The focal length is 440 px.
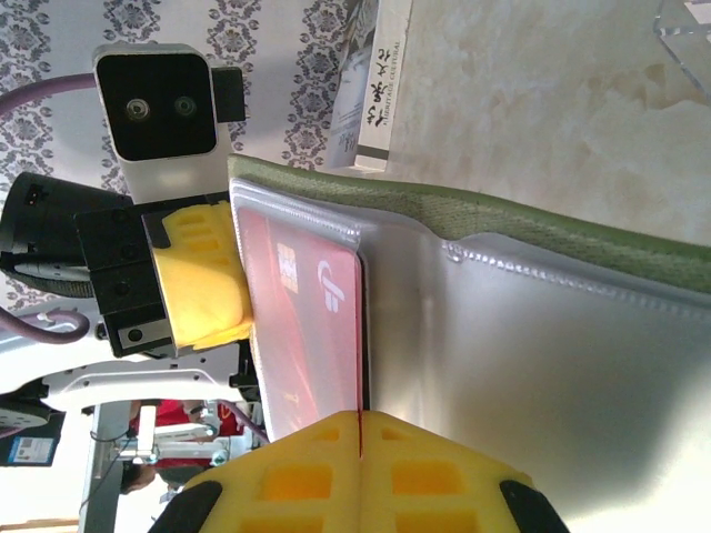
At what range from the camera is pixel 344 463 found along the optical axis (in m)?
0.069

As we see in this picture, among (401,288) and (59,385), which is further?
(59,385)

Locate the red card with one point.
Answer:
[302,333]

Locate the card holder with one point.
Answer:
(533, 366)

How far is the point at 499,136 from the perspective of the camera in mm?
316

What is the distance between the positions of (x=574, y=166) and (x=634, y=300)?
0.204 m

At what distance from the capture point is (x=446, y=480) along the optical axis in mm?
69

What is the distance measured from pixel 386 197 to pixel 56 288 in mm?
255

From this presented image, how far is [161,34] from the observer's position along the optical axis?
0.614m

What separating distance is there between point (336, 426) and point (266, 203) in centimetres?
6.9

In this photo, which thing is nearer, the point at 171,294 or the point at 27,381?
the point at 171,294

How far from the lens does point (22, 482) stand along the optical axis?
2.784m

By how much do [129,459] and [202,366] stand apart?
634mm

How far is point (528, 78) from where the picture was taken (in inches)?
11.46

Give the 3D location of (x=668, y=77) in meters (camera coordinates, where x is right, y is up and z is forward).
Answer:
(0.141, 0.088, 0.196)

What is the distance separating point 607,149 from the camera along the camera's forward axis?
0.224 meters

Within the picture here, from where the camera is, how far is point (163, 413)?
137.2 centimetres

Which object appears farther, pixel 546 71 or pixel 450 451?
pixel 546 71

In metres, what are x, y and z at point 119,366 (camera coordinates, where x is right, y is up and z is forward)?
(-0.240, -0.097, 0.440)
